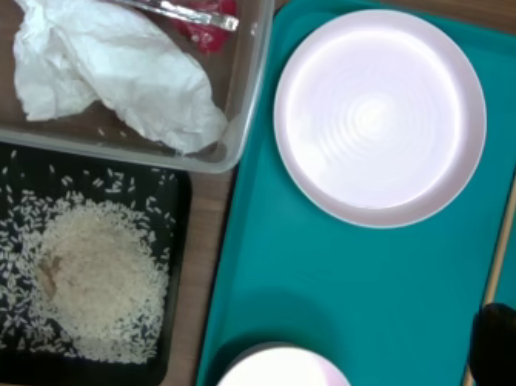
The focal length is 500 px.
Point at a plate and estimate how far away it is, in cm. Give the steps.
Position in the image: (378, 103)
Opposite edges: (380, 9), (380, 226)
Apparent size = 226 - 9 = 217 px
Physical size: about 18.7 cm
Depth = focal length * physical size / apparent size = 500 * 18.7 / 217 = 43.1 cm
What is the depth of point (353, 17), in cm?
42.6
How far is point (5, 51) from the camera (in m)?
0.420
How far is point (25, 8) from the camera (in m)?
0.397
